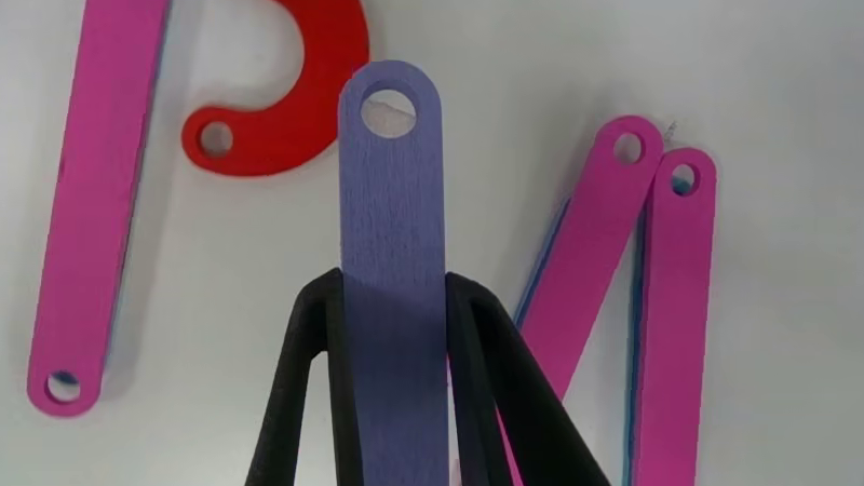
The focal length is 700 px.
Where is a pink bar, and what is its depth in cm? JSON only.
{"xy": [124, 7], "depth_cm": 18.2}
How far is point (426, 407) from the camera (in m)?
0.127
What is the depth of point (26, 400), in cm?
20.3
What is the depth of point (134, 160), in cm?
18.8
